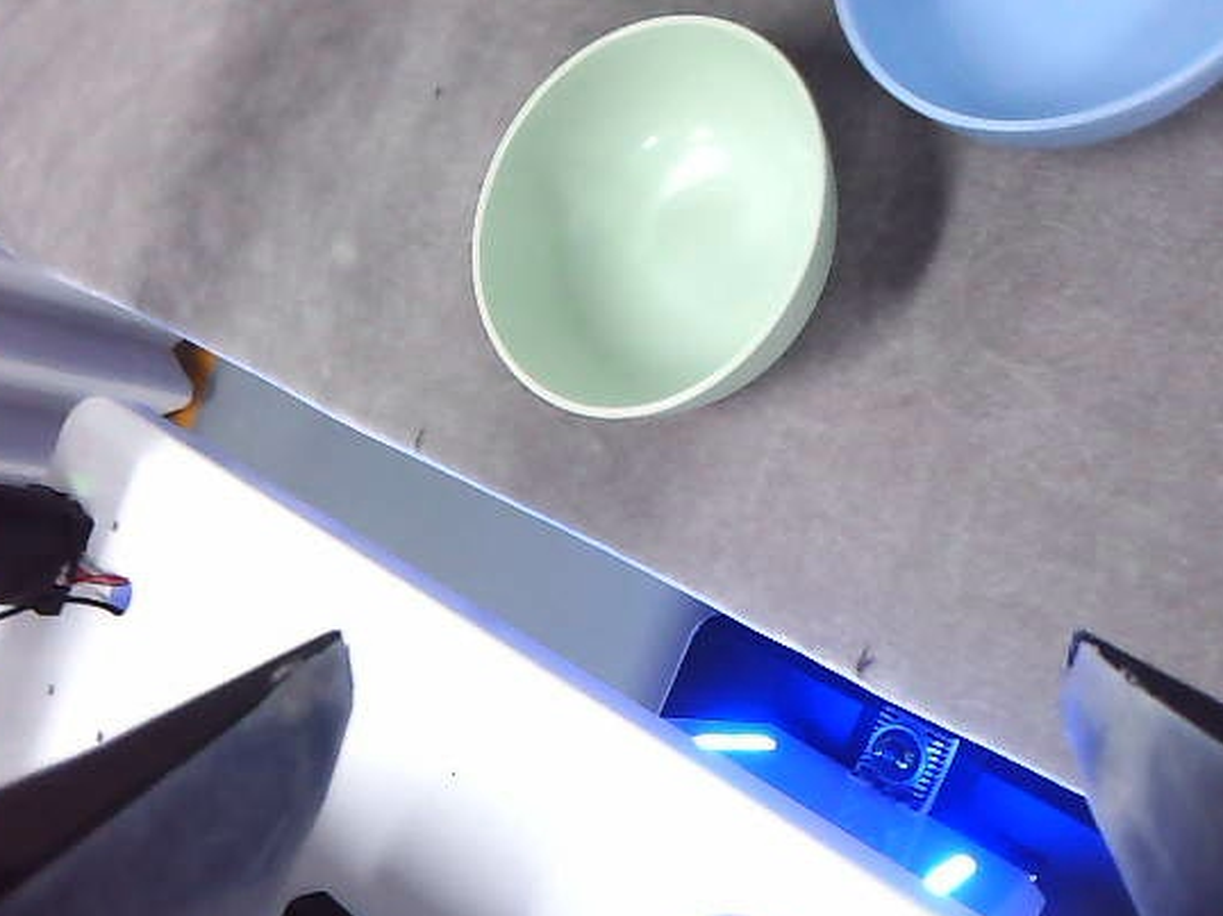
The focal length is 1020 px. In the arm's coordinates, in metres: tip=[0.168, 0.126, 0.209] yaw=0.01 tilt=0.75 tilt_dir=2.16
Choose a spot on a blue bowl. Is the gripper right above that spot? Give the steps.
Blue bowl: at (1021, 30)
Going straight down, the gripper lands at: (1011, 692)
Error right in the picture ≈ 0.019 m
Error up in the picture ≈ 0.209 m
Picture right, in the arm's axes = (cos(yaw), sin(yaw)) = (cos(0.01), sin(0.01)) = (1.000, 0.010)
Picture up, in the arm's axes = (-sin(yaw), cos(yaw)) = (-0.010, 1.000)
Move = error right * picture right + error up * picture up = 0.019 * (1.000, 0.010) + 0.209 * (-0.010, 1.000) = (0.017, 0.209) m
Target = tip + move = (0.168, 0.126) + (0.017, 0.209) = (0.185, 0.335) m
Length of the move = sqrt(0.017^2 + 0.209^2) = 0.210 m
Lined up (within 0.02 m)? 0.210 >= 0.02, so no
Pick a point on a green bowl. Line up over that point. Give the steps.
Green bowl: at (658, 219)
Going straight down, the gripper lands at: (1011, 692)
Error right in the picture ≈ -0.121 m
Error up in the picture ≈ 0.178 m
Picture right, in the arm's axes = (cos(yaw), sin(yaw)) = (cos(0.01), sin(0.01)) = (1.000, 0.010)
Picture up, in the arm's axes = (-sin(yaw), cos(yaw)) = (-0.010, 1.000)
Move = error right * picture right + error up * picture up = -0.121 * (1.000, 0.010) + 0.178 * (-0.010, 1.000) = (-0.123, 0.177) m
Target = tip + move = (0.168, 0.126) + (-0.123, 0.177) = (0.045, 0.303) m
Length of the move = sqrt((-0.123)^2 + 0.177^2) = 0.216 m
Lined up before moving (within 0.02 m)? 0.216 >= 0.02, so no
